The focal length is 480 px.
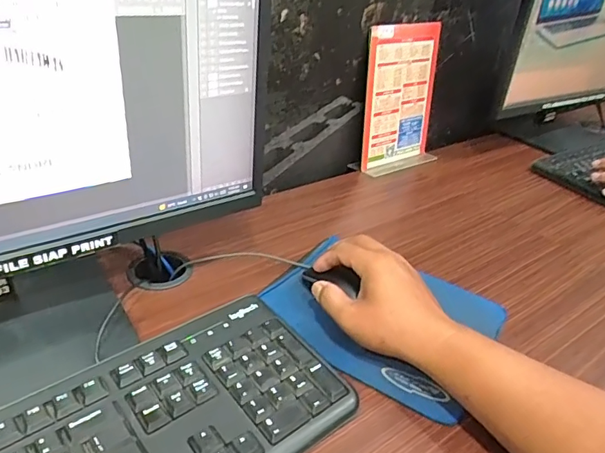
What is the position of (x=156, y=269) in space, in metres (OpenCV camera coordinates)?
(-0.155, 0.046, 0.514)

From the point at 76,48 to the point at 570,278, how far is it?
585mm

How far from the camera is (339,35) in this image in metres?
0.642

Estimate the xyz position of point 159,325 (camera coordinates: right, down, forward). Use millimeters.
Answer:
(-129, 90, 439)

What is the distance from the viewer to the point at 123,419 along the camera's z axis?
1.097 feet

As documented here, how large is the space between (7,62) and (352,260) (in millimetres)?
299

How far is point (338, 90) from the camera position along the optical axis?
2.268 ft

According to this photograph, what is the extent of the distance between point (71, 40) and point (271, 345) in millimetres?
272

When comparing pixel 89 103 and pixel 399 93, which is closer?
pixel 89 103

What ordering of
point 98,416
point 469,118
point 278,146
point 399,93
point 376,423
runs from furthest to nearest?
point 469,118 → point 399,93 → point 278,146 → point 376,423 → point 98,416

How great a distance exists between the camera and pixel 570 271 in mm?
591

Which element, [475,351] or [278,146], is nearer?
[475,351]

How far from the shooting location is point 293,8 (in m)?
0.583

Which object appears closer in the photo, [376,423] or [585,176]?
[376,423]

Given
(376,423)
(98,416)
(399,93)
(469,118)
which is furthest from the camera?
(469,118)

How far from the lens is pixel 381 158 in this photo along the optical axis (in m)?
0.785

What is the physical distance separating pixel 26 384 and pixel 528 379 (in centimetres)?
36.9

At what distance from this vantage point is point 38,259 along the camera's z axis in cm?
38.1

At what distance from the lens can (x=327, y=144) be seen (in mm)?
730

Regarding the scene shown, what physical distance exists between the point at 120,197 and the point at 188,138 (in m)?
0.083

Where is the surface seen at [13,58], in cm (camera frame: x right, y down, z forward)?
(-18.7, -10.8, 31.3)

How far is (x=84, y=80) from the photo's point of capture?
34.3 cm

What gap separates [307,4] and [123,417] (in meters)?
0.496
